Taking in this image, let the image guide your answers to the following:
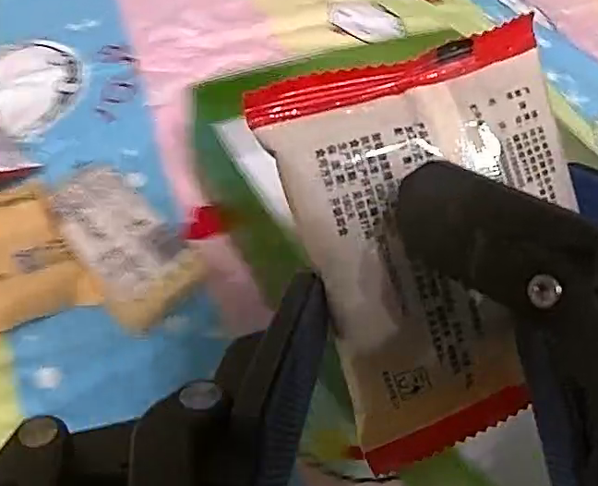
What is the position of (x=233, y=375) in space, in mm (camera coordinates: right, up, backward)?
(-11, -22, -90)

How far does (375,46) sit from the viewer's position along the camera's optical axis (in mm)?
347

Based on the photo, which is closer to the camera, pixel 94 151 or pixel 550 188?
pixel 550 188

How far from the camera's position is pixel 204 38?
0.431 metres

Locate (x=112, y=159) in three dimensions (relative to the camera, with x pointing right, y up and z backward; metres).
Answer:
(-0.121, 0.048, -0.346)

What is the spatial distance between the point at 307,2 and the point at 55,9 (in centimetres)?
23.1

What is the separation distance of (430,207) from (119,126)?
314mm

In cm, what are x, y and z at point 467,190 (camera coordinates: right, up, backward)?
(2.7, 0.8, -8.8)

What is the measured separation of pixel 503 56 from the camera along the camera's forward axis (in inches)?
4.23

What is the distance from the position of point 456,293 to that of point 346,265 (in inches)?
0.92

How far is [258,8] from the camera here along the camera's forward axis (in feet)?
1.528

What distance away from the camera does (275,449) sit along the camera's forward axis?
0.081 m

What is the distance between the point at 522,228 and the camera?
0.253 feet

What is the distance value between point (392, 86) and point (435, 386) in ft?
0.213

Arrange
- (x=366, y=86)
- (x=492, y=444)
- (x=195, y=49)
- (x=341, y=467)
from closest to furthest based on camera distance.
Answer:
(x=366, y=86), (x=492, y=444), (x=341, y=467), (x=195, y=49)

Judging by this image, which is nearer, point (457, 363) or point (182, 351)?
point (457, 363)

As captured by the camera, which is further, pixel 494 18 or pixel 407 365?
pixel 494 18

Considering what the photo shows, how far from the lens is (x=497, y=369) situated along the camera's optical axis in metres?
0.120

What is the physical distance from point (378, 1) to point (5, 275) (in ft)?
1.382

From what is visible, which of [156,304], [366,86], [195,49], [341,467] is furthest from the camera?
[195,49]

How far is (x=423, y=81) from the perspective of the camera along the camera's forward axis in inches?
4.20

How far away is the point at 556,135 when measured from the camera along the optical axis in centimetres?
11.0

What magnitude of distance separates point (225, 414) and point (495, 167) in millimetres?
71
